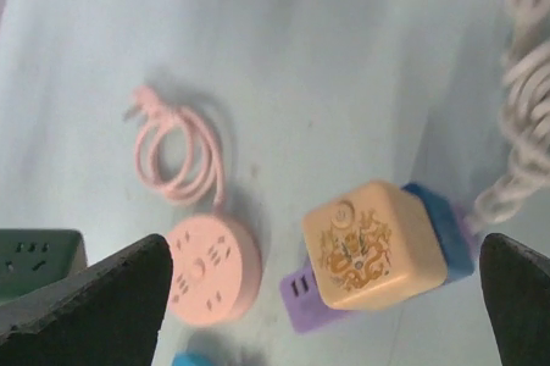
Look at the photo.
With the pink round socket at pixel (218, 267) as the reference, is the small round button at pixel (344, 208) down or up on screen?

Up.

Is the beige plug cube at pixel (372, 244) sitting left or right of the pink round socket at pixel (218, 267) in the photo?

Right.

To line up with the small round button at pixel (344, 208), should the gripper head left or head right?

Right.

The small round button at pixel (344, 208) is staying where it is; to get the pink round socket at pixel (218, 267) there, must it go farther from the camera or closer to it?

Closer.

Compared with the beige plug cube at pixel (372, 244), is the pink round socket at pixel (218, 267) farther from the camera or closer to it?

Farther.

